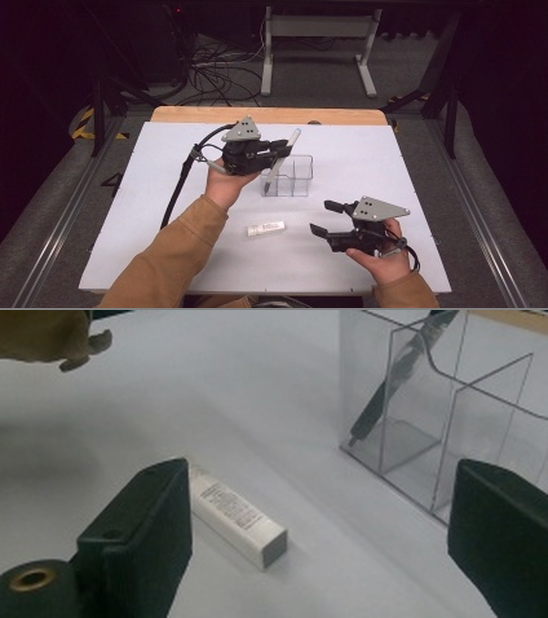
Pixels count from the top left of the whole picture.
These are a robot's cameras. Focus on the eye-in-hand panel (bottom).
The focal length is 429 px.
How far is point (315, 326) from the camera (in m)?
0.467
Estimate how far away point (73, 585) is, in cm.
6.2
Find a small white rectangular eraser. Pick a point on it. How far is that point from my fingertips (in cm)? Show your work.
Where the fingertips would meet: pixel (309, 485), depth ≈ 11.2 cm
Small white rectangular eraser: pixel (238, 518), depth ≈ 22.1 cm
Ahead = object depth - fingertip depth = 22.1 - 11.2 = 10.9 cm
Right of the fingertips ≈ -2.8 cm
Down from the fingertips ≈ 2.4 cm
Total distance = sqrt(ahead^2 + right^2 + down^2) = sqrt(10.9^2 + (-2.8)^2 + 2.4^2) = 11.5 cm
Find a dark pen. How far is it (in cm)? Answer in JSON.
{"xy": [407, 352], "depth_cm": 20.4}
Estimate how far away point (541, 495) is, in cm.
8.0
